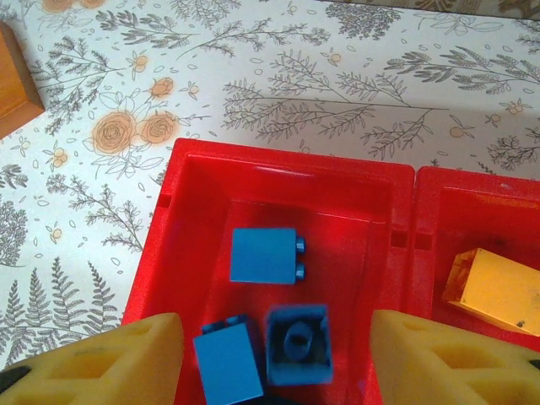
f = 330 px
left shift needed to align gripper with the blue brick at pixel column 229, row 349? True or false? true
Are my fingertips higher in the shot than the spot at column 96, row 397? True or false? true
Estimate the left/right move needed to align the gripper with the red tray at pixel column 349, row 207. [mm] right by 46
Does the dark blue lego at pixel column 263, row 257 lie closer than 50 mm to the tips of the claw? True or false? false
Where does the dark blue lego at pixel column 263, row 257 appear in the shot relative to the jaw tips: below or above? above
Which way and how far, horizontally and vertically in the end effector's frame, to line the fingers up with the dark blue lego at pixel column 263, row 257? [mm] left by 6 and down by 39
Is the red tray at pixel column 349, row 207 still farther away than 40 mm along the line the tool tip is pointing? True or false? true
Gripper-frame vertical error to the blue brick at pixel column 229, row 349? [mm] down by 79
